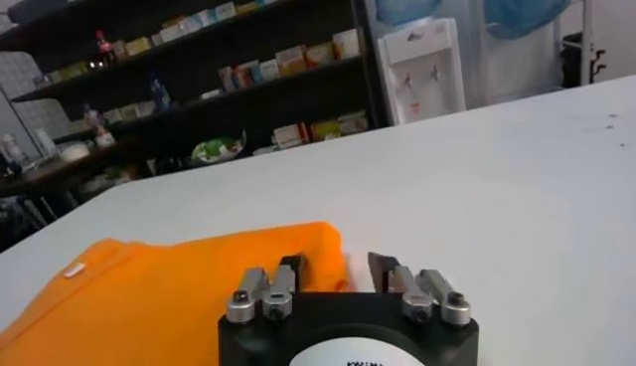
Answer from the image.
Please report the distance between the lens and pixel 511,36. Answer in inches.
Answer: 48.9
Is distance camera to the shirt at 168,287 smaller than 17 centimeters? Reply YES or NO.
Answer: NO
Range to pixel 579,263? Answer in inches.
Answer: 7.6
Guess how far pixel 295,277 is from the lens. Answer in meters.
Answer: 0.195
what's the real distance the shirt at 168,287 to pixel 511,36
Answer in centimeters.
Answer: 144.6
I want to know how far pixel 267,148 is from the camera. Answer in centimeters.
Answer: 180.1
